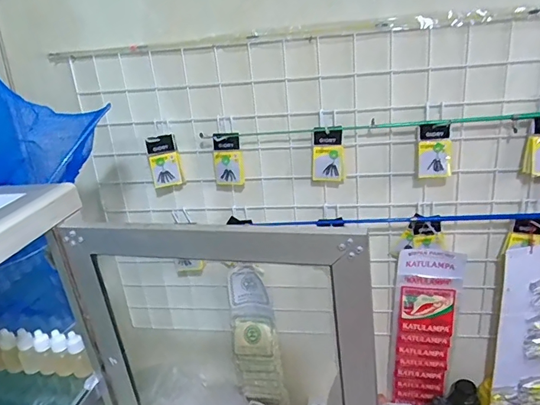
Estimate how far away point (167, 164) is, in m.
0.83
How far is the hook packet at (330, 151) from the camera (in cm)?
80.3
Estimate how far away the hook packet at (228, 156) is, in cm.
83.4
